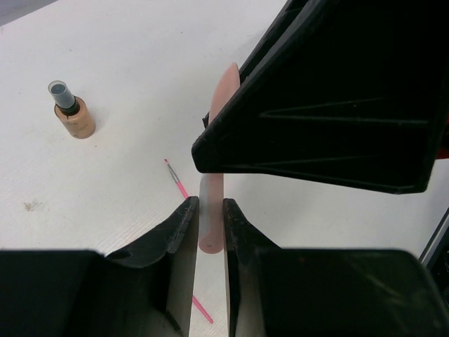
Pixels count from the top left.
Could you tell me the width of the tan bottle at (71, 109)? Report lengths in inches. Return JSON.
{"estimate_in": 1.4}
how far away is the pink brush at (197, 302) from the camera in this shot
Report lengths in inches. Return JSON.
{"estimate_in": 13.4}
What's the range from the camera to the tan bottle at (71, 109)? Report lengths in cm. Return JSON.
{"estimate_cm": 32.2}
